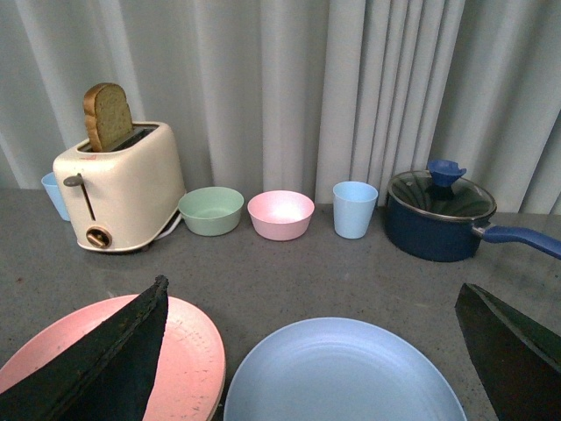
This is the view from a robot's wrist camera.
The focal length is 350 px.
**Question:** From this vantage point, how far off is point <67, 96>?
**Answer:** approximately 64.2cm

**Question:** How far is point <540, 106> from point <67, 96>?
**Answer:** approximately 84.5cm

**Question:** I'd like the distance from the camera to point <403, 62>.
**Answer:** approximately 56.7cm

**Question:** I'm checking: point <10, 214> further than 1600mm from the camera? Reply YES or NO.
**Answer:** NO

